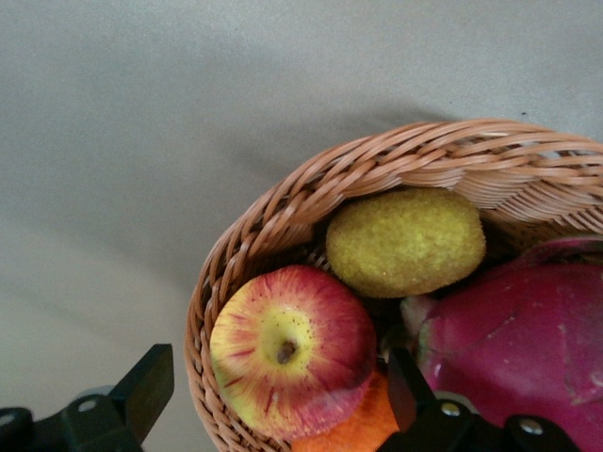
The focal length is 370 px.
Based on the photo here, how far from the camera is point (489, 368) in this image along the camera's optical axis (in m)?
0.128

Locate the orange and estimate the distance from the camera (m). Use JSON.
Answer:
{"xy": [344, 436], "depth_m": 0.155}

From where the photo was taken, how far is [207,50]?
19.7cm

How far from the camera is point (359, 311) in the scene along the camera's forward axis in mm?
151

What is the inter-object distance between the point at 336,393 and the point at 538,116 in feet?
0.544

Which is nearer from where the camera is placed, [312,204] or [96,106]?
[312,204]

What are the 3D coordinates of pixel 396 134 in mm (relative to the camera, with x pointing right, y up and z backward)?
(34, 35, -135)

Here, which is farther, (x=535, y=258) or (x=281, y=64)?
(x=281, y=64)

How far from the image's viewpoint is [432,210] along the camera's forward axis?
0.469 ft

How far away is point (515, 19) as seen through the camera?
17.1cm

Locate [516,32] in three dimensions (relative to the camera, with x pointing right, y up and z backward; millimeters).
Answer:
(102, 95, -173)

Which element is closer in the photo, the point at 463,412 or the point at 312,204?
the point at 463,412

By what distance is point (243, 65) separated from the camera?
19.7 centimetres

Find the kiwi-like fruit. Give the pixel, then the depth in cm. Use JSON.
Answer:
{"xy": [405, 241], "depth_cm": 14.3}

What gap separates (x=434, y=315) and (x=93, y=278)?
0.228 m

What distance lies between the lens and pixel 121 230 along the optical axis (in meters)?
0.240

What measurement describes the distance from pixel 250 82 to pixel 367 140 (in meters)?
0.094

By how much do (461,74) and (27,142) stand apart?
0.853ft

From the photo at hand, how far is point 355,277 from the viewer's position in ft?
0.505
